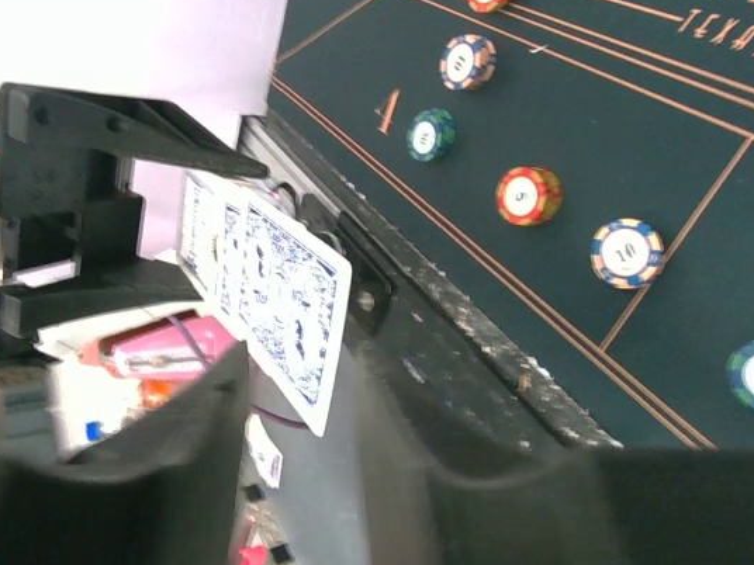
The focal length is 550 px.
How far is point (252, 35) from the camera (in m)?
0.733
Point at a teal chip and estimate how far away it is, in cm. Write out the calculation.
Position in the image: (433, 128)
Opposite edges: (431, 110), (431, 160)
Apparent size = 160 − 110 = 50 px
Real size ≈ 4.2 cm
Depth = focal length × real size / apparent size = 550 × 4.2 / 50 = 46.2 cm
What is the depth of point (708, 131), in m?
0.297
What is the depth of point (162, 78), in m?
0.720
